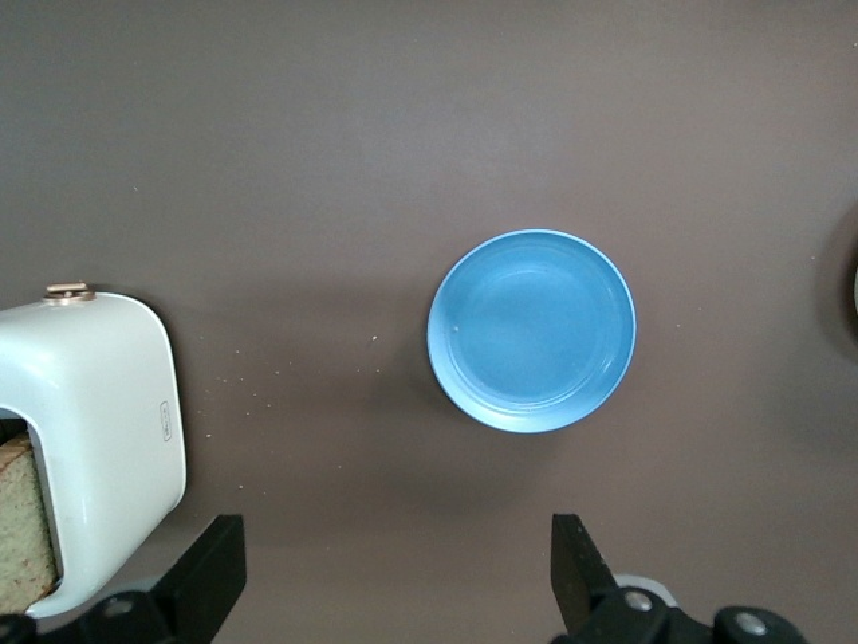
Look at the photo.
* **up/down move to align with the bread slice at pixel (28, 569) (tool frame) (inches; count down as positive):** +5.0
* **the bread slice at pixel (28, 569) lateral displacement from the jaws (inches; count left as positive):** +10.9
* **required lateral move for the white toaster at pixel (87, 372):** left
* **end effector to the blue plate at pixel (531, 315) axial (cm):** 34.9
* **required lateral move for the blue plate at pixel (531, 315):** right
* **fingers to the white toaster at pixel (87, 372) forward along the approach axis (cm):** 21.3
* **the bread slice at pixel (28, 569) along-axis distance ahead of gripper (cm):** 19.1
